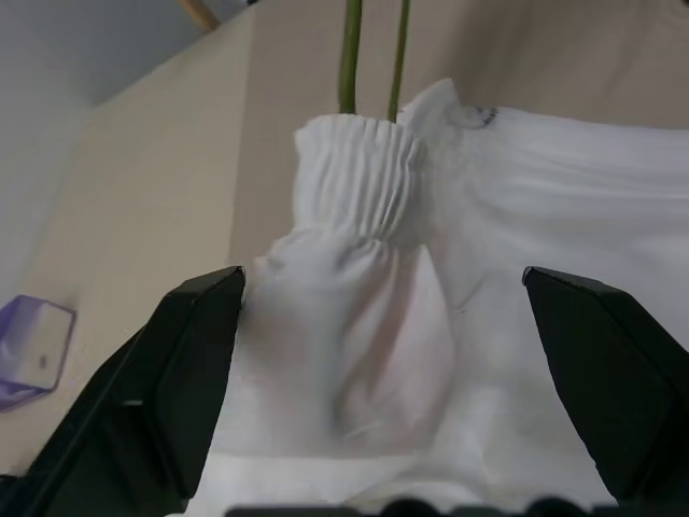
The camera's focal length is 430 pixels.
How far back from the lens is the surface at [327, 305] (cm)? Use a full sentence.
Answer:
The surface at [327, 305] sits 10 centimeters from the camera.
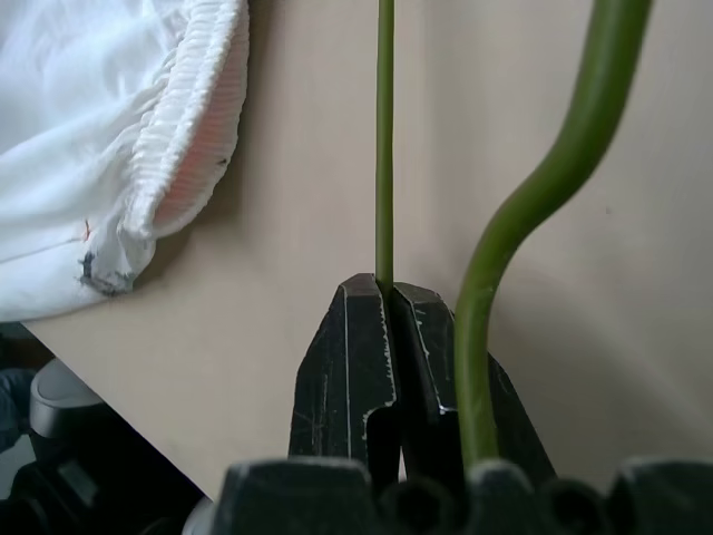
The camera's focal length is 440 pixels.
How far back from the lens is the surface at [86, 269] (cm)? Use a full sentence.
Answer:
The surface at [86, 269] sits 18 centimeters from the camera.
